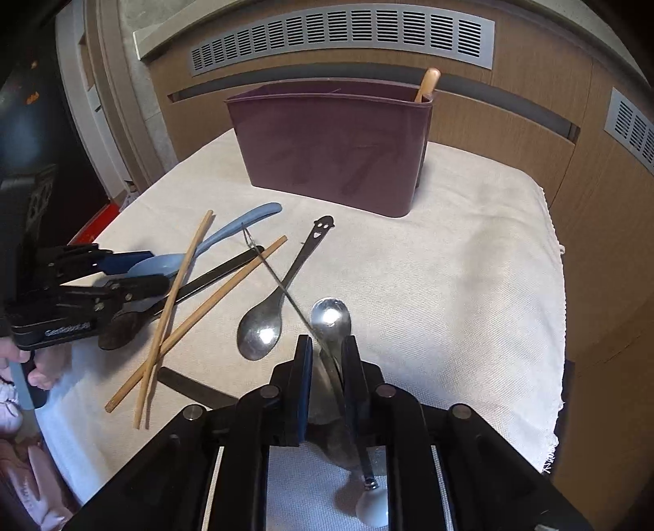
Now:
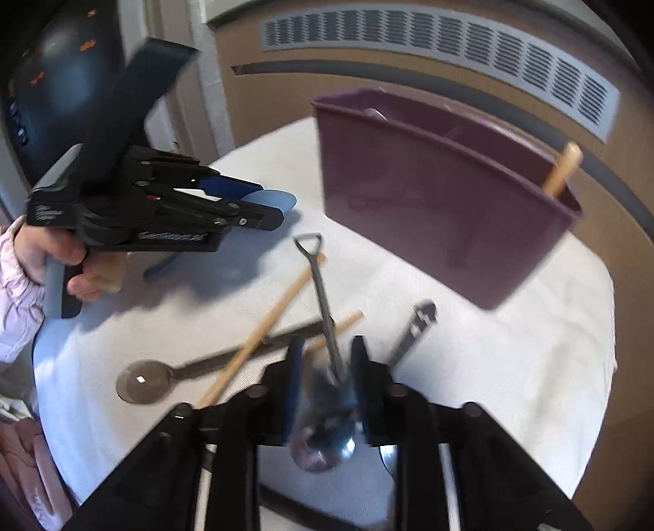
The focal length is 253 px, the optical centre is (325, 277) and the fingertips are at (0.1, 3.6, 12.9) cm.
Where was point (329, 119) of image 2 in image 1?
[239, 107]
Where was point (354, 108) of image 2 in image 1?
[258, 95]
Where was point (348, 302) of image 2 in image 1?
[272, 232]
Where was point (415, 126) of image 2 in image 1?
[305, 93]
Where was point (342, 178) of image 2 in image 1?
[257, 150]
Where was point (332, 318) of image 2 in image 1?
[261, 245]
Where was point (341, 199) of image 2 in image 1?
[260, 168]
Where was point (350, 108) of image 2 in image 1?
[255, 95]
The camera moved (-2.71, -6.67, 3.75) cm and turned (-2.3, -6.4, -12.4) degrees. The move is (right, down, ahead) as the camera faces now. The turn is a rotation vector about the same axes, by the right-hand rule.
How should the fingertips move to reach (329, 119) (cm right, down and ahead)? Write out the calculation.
Match in image 1: (239, 107)
Lens distortion: too large to triangulate
Estimated depth ≈ 13.9 cm
Right of the camera ≈ 0.3 cm
Down from the camera ≈ -10.2 cm
From the fingertips = (right, down, depth) - fingertips = (0.3, -10.2, 13.9) - (0.1, 3.6, 12.9) = (0.2, -13.8, 1.0) cm
Between the fingers? no
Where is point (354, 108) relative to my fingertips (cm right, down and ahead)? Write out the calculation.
Match in image 1: (258, 95)
Lens distortion: too large to triangulate
Estimated depth ≈ 17.0 cm
Right of the camera ≈ 2.4 cm
Down from the camera ≈ -13.7 cm
From the fingertips = (right, down, depth) - fingertips = (2.4, -13.7, 17.0) - (0.1, 3.6, 12.9) = (2.3, -17.3, 4.1) cm
Between the fingers? no
